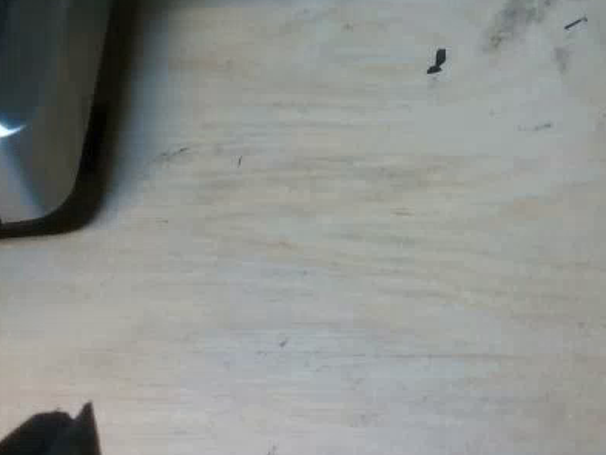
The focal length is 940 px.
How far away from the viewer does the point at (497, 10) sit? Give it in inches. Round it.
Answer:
Around 15 inches
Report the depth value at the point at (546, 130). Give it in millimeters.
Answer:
Around 340 millimeters
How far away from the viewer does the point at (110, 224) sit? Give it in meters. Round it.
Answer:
Around 0.36 meters
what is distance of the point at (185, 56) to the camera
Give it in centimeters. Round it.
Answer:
Around 40 centimeters
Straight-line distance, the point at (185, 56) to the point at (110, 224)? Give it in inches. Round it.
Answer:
Around 3 inches
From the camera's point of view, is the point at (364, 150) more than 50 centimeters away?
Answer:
No
